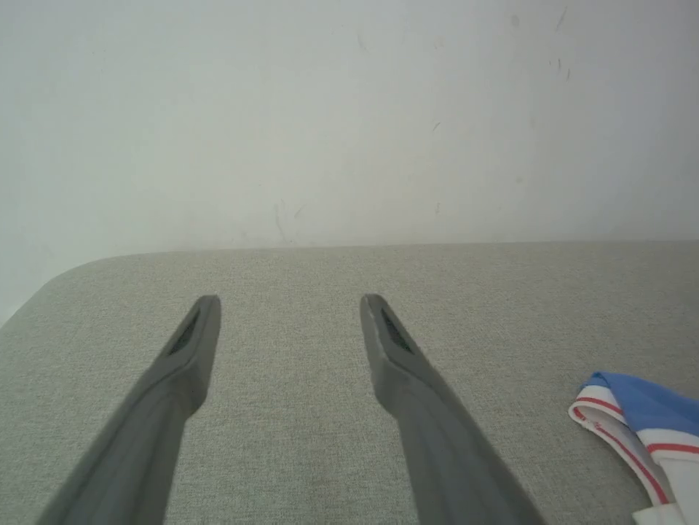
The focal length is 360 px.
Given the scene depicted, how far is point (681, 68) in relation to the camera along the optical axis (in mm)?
541

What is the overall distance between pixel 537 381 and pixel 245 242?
474mm

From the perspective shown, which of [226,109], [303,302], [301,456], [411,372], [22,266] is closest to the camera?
[411,372]

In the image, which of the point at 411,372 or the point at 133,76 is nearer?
the point at 411,372

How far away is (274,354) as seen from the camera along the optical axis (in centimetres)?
27.9

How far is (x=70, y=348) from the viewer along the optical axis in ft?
0.924

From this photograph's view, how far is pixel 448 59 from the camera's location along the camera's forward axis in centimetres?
48.8

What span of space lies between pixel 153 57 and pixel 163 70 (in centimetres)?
1.8

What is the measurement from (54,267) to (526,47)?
82.0 cm

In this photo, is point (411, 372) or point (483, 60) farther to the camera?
point (483, 60)

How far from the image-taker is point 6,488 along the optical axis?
0.608 ft

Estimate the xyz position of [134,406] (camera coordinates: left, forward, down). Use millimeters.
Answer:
(40, 63, 27)

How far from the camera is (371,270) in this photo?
0.395 m

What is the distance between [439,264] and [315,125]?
0.269 m

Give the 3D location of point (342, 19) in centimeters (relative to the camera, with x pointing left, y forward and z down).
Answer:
(0.9, 44.2, -30.6)

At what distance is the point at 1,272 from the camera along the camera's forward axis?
1.837 feet

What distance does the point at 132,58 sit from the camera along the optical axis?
0.421m

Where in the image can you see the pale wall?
(276, 109)
